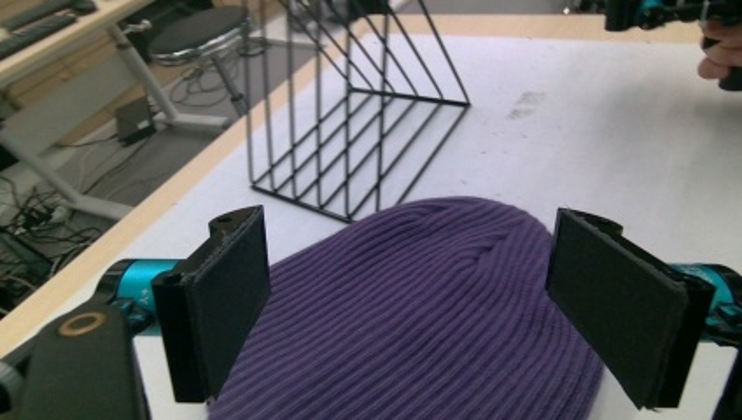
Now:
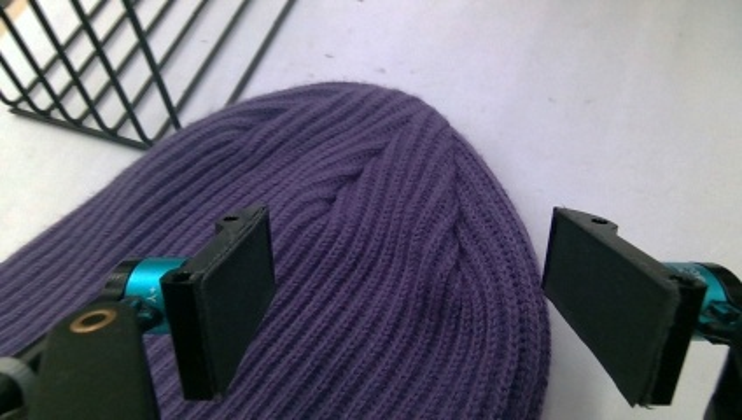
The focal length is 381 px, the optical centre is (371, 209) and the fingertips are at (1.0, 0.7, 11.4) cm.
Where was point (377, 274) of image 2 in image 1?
[503, 301]
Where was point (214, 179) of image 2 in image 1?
[402, 239]
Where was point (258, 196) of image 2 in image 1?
[429, 252]
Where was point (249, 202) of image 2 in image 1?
[423, 255]
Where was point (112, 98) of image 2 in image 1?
[320, 187]
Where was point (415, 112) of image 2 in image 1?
[526, 219]
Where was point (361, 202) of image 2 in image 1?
[494, 262]
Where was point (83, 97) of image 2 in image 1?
[299, 185]
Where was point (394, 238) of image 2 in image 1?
[514, 283]
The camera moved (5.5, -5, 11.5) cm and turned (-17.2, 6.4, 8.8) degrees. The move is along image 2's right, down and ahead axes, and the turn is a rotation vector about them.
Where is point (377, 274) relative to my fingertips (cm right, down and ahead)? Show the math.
Match in image 1: (503, 301)
Lens distortion: small
Without the rotation = (503, 301) rotated by (17.2, -6.4, -8.8) degrees = (458, 167)
Parallax in y = 167 - 274 = -107 px
Pixels from centre = 167 - 209 = -42 px
Depth = (focal length × move down - pixels from centre × move ahead) / parallax = (381 × (-5) - (-42) × 11.5) / (-107) = (-1905 - (-483)) / (-107) = -1422 / (-107) = 13.3 cm
Right of the camera = (x - centre x) × depth / focal length = (377 - 371) × 13.3 / 381 = 0.2 cm
Down from the camera = (y - centre y) × depth / focal length = (274 - 209) × 13.3 / 381 = 2.3 cm
Offset = (right, down, depth) - fingertips = (0.2, 2.3, 13.3) - (1.0, 0.7, 11.4) = (-0.8, 1.6, 1.9) cm
Between the fingers? no
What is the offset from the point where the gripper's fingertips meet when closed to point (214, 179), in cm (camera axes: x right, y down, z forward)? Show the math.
Match in image 1: (402, 239)
Lens distortion: small
Without the rotation = (402, 239) rotated by (17.2, -6.4, -8.8) degrees = (355, 122)
Parallax in x = 355 - 214 = 141 px
Pixels from centre = 355 - 371 = -16 px
Depth = (focal length × move right - pixels from centre × move ahead) / parallax = (381 × 5.5 - (-16) × 11.5) / 141 = (2095.5 - (-184)) / 141 = 2279.5 / 141 = 16.2 cm
Right of the camera = (x - centre x) × depth / focal length = (214 - 371) × 16.2 / 381 = -6.7 cm
Down from the camera = (y - centre y) × depth / focal length = (179 - 209) × 16.2 / 381 = -1.3 cm
Offset = (right, down, depth) - fingertips = (-6.7, -1.3, 16.2) - (1.0, 0.7, 11.4) = (-7.7, -2.0, 4.8) cm
Between the fingers? no
